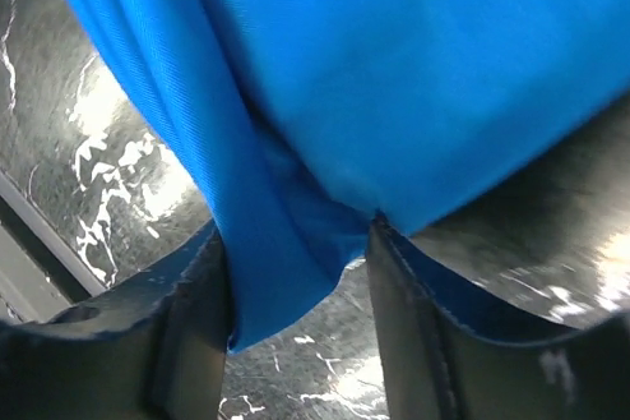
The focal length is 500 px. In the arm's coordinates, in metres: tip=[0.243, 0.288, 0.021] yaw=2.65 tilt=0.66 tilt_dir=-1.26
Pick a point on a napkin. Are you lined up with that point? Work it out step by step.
Napkin: pixel (406, 40)
Spot straight below the gripper: (302, 225)
Offset right in the picture ≈ 0.026 m
Offset up in the picture ≈ 0.056 m
Picture right, in the arm's axes = (cos(yaw), sin(yaw)) = (cos(2.65), sin(2.65)) = (-0.882, 0.472)
Picture up, in the arm's axes = (-sin(yaw), cos(yaw)) = (-0.472, -0.882)
Move = offset right × picture right + offset up × picture up = 0.026 × (-0.882, 0.472) + 0.056 × (-0.472, -0.882) = (-0.049, -0.037) m
New position = tip + move = (0.243, 0.288) + (-0.049, -0.037) = (0.194, 0.251) m
Distance to move = √((-0.049)² + (-0.037)²) = 0.061 m
Lined up (within 0.02 m)? 0.061 ≥ 0.02, so no
